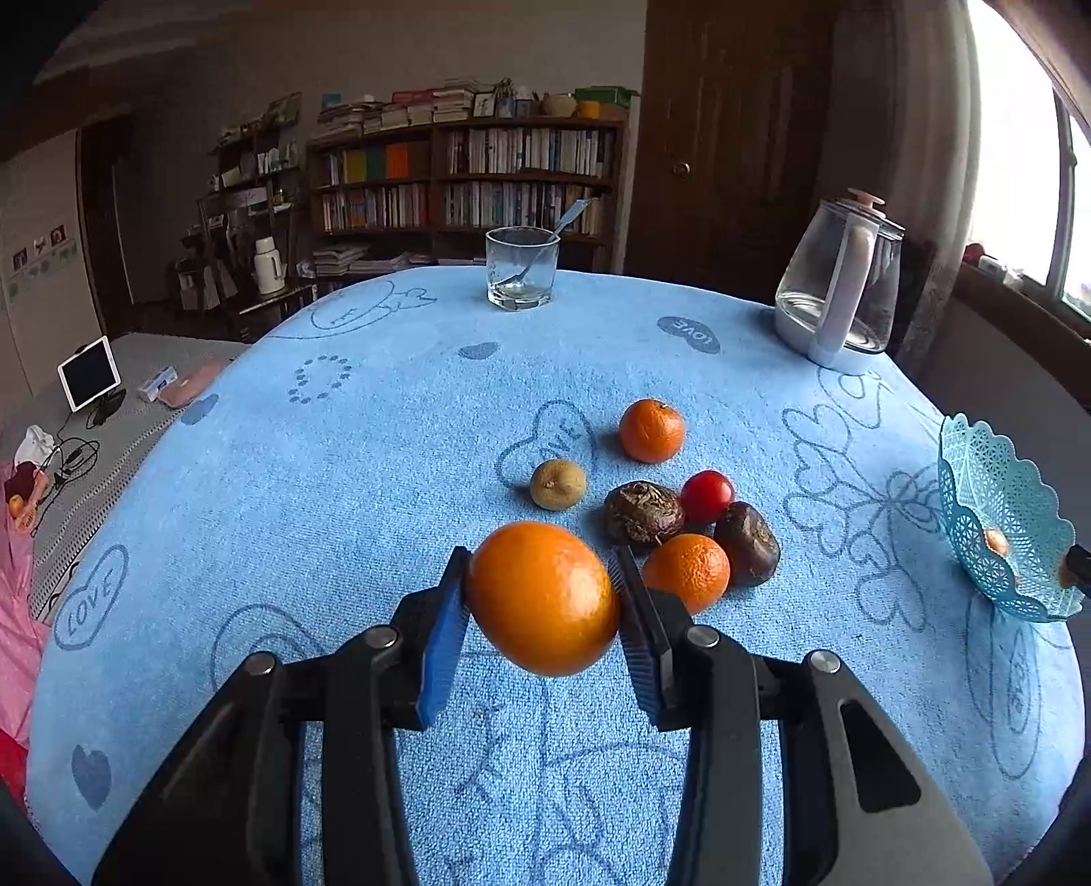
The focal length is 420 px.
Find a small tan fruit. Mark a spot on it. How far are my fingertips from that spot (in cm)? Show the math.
Where the fingertips would meet: at (540, 558), depth ≈ 13.1 cm
Small tan fruit: at (558, 484), depth ≈ 20.5 cm
Forward = object depth − fingertip depth = 20.5 − 13.1 = 7.4 cm
Right of the fingertips ≈ 0.9 cm
Down from the fingertips ≈ -1.8 cm
Straight-line distance = √(forward² + right² + down²) = √(7.4² + 0.9² + (-1.8)²) = 7.7 cm
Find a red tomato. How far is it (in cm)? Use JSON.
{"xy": [707, 495], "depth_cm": 20.4}
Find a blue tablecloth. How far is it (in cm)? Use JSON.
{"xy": [307, 511], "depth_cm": 19.7}
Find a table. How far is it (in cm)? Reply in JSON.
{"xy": [273, 477], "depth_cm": 20.9}
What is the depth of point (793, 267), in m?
0.396
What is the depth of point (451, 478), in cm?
22.7
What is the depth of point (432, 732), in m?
0.126
